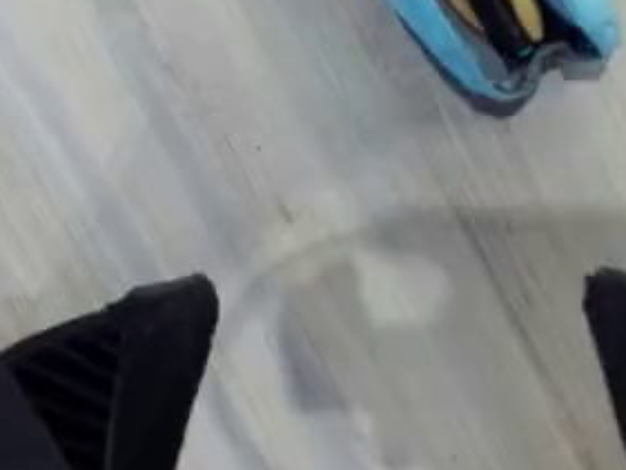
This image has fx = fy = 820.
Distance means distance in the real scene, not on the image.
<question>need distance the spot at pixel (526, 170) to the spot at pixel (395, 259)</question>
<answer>The direct distance between the spot at pixel (526, 170) and the spot at pixel (395, 259) works out to 7.9cm.</answer>
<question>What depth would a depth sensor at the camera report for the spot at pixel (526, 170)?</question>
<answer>The range from the camera to the spot at pixel (526, 170) is 39.6cm.</answer>
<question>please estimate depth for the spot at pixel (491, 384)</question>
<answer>In this image, the depth of the spot at pixel (491, 384) is roughly 40.7cm.</answer>
